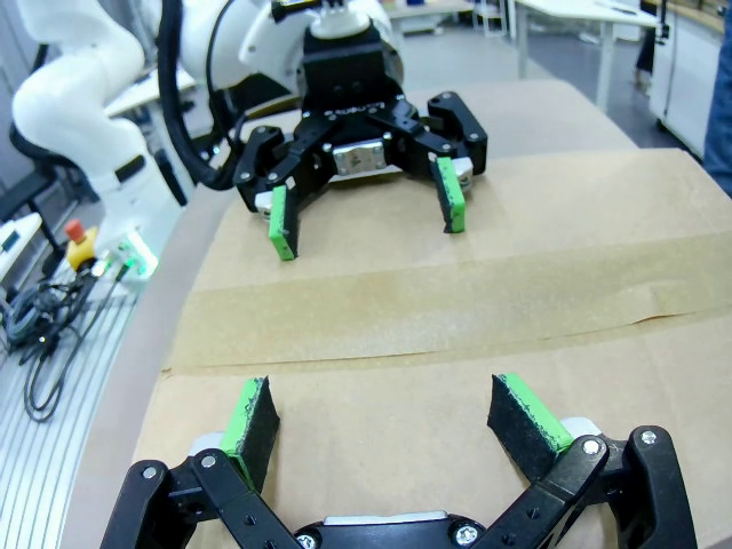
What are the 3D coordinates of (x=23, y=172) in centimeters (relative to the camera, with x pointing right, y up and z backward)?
(-217.3, 70.7, -192.8)

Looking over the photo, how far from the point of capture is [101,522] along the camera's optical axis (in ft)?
0.744

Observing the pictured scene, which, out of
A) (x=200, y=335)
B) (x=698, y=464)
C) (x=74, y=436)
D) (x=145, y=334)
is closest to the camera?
(x=698, y=464)

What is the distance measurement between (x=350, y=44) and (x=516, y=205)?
5.37 inches

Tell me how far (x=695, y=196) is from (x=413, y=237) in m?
0.175

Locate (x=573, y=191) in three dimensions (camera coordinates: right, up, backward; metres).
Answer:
(0.115, 0.051, -0.208)

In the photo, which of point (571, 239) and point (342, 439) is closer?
point (342, 439)

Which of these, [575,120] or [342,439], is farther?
[575,120]

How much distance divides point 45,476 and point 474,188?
0.618m

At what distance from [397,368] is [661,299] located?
0.118 m

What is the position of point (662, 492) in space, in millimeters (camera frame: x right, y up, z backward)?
(65, -46, -67)

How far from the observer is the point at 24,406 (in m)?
0.490

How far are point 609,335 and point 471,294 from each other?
0.195ft

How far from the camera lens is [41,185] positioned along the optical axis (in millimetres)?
1703

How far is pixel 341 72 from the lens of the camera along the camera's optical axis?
0.229 meters

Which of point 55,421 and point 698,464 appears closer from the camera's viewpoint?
point 698,464

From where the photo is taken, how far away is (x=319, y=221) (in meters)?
0.238

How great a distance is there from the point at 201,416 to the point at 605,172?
25.7 centimetres

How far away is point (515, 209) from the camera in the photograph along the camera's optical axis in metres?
0.205

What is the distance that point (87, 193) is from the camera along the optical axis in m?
2.782

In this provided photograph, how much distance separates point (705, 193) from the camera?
0.617ft

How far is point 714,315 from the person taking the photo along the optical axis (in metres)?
0.135

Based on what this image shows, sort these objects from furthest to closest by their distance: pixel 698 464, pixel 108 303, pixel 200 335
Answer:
pixel 108 303 → pixel 200 335 → pixel 698 464
